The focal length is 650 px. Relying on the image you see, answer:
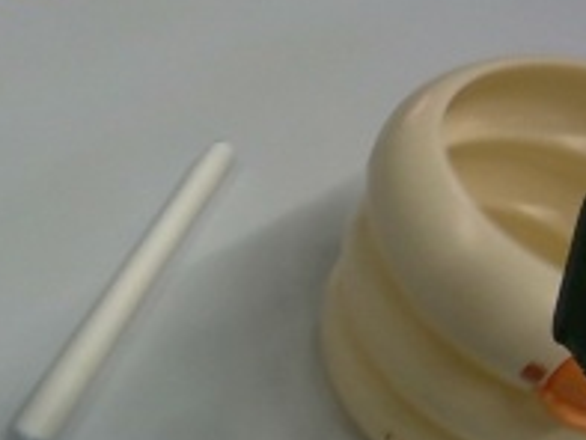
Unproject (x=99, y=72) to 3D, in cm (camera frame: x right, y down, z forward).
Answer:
(-9.6, -7.3, 30.9)

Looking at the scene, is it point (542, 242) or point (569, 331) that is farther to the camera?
point (542, 242)

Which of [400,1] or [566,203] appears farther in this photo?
[400,1]

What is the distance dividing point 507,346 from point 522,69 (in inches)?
3.23

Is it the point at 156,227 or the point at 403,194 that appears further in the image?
the point at 156,227

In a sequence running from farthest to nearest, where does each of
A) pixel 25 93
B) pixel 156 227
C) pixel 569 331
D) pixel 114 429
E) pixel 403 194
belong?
1. pixel 25 93
2. pixel 156 227
3. pixel 114 429
4. pixel 403 194
5. pixel 569 331

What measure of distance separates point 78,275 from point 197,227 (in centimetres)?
5.1

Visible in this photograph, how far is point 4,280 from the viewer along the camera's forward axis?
228mm

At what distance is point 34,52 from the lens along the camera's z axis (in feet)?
1.024

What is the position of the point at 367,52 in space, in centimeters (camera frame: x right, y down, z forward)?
(3.8, -8.8, 34.7)

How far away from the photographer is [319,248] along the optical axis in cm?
26.1

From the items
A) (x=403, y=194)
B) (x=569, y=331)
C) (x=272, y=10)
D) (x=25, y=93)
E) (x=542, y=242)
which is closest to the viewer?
(x=569, y=331)

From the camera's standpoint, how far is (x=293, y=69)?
0.329 meters

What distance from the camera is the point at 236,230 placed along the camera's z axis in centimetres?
26.0

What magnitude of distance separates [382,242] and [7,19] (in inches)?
10.45

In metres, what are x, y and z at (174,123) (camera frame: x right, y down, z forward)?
(-0.055, -0.045, 0.294)

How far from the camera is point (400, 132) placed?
170 millimetres

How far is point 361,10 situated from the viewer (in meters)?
0.372

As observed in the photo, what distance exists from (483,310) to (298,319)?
10.2cm

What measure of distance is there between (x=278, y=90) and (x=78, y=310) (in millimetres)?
150

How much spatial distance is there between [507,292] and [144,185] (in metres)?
0.166

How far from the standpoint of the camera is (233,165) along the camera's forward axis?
0.282 metres

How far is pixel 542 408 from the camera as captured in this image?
156 millimetres
